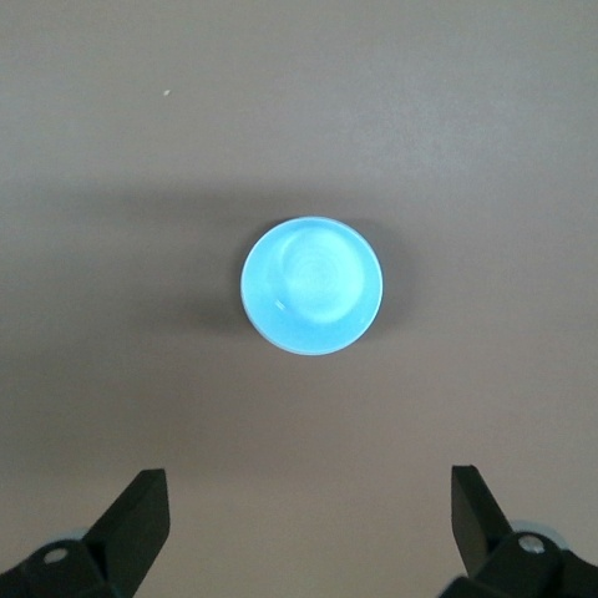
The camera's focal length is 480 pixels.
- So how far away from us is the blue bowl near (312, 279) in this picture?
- It's roughly 456 mm from the lens.
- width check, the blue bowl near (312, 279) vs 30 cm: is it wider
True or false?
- false
